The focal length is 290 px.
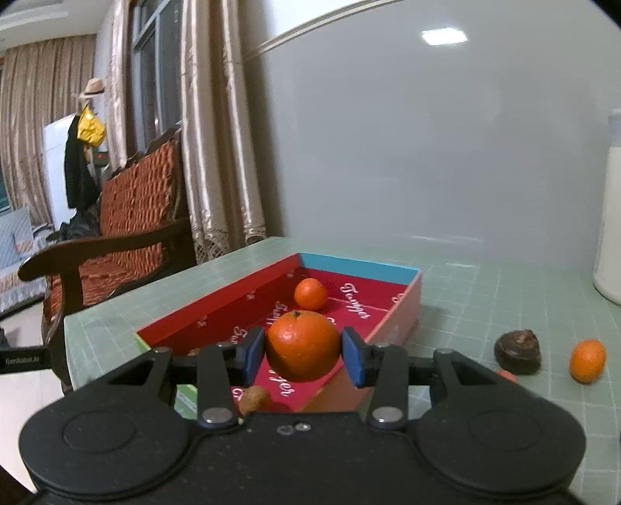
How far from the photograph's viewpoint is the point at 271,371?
24.2cm

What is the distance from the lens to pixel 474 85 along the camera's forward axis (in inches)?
14.24

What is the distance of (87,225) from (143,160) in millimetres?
1046

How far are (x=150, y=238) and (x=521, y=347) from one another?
83.4 cm

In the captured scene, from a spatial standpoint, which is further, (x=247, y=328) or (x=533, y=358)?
(x=247, y=328)

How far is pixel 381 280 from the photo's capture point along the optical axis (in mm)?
315

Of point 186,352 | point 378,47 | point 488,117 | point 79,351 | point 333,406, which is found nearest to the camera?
point 333,406

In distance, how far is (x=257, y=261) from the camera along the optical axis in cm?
55.0

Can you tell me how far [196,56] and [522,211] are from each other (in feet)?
2.717

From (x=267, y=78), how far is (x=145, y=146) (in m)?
1.430

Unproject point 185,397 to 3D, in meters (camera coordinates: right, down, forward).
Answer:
(-0.079, 0.089, 0.168)

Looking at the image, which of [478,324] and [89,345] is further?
[89,345]

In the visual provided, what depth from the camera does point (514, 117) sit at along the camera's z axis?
1.099 ft

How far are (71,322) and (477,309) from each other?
589 millimetres

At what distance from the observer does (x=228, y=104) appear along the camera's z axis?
661 millimetres

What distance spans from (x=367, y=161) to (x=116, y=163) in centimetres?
185.7

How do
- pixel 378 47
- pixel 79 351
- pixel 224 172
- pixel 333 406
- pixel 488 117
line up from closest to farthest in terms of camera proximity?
pixel 333 406 → pixel 79 351 → pixel 488 117 → pixel 378 47 → pixel 224 172

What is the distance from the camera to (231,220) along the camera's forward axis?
75.1cm

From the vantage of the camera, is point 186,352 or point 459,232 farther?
point 459,232

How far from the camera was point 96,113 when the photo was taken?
173.9 centimetres

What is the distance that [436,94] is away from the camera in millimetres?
414

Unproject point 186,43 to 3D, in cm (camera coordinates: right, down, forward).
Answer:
(-33.1, -63.1, 59.9)

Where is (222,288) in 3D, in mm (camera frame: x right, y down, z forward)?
(-81, 25, 287)
